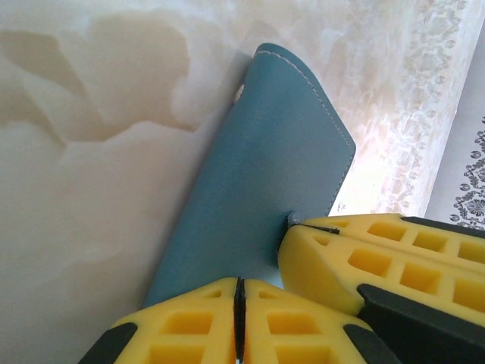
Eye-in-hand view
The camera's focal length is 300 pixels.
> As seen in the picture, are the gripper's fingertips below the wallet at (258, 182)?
Yep.
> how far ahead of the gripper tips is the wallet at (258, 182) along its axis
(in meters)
Estimated 0.015 meters.
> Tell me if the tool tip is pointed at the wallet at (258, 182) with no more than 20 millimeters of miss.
Nope.
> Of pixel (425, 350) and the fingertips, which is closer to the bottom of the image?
Pixel (425, 350) is nearer the bottom of the image than the fingertips.
